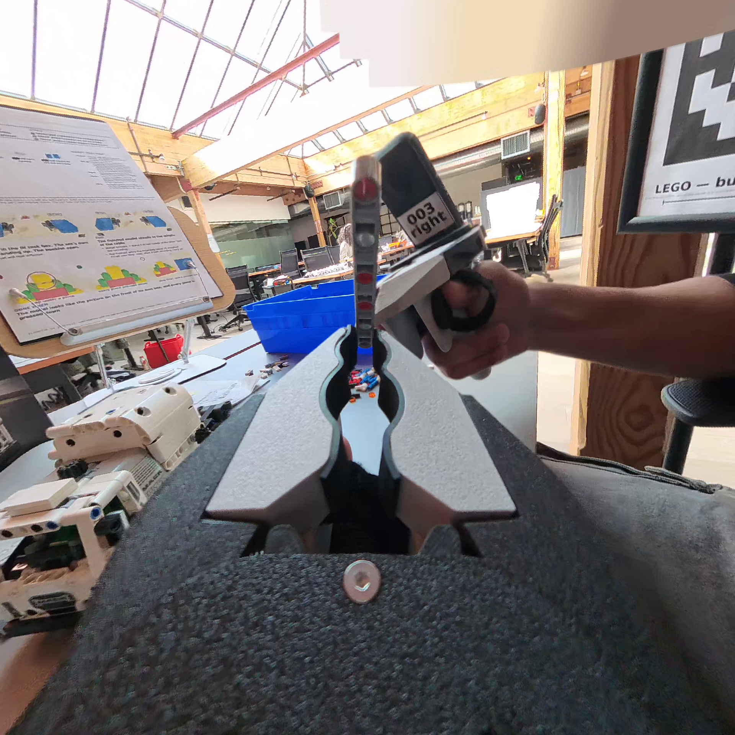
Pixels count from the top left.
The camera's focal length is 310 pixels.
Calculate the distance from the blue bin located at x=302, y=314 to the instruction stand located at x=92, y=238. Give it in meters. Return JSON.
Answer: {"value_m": 0.360}
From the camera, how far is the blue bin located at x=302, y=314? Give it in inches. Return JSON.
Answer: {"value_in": 21.3}
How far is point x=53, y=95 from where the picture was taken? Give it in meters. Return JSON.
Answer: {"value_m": 4.745}
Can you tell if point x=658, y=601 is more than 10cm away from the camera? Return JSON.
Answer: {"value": true}
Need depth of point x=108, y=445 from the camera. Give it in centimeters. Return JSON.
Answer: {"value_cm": 20.4}
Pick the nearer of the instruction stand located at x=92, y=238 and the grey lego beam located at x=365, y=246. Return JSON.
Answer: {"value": "grey lego beam"}
